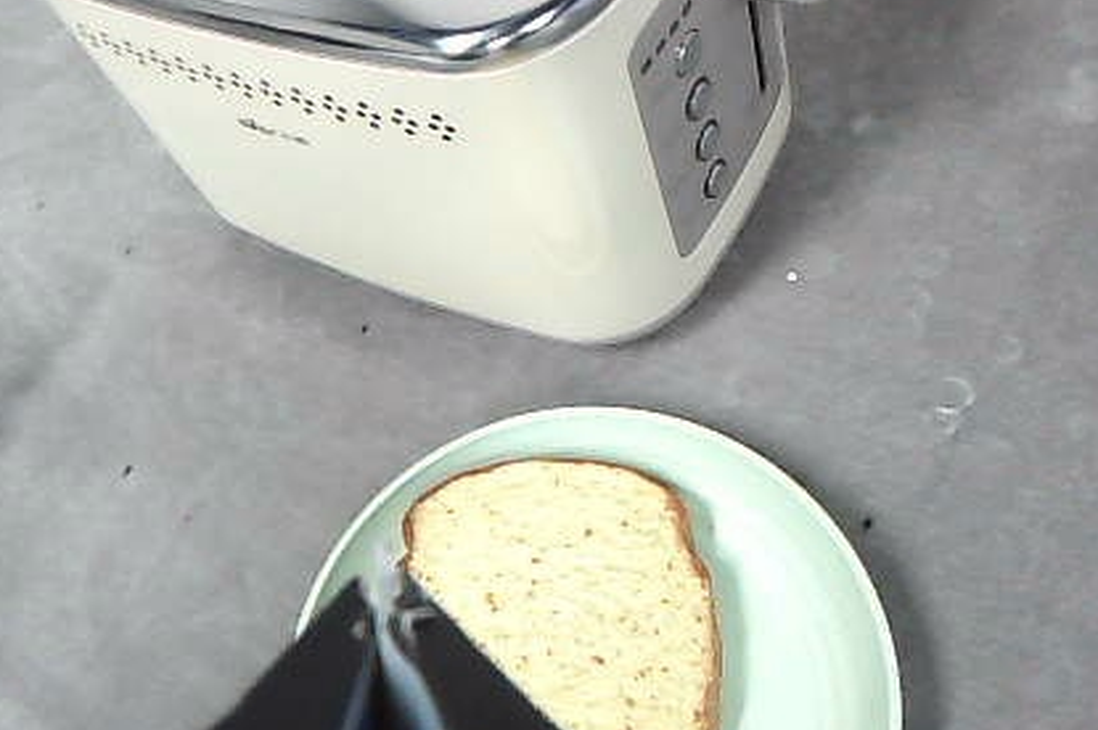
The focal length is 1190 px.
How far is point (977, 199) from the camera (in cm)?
44.5
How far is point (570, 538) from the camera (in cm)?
41.5
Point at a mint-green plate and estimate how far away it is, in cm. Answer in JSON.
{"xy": [813, 696], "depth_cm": 37.9}
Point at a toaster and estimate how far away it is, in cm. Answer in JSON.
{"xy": [472, 64], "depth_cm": 32.8}
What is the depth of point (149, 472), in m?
0.523
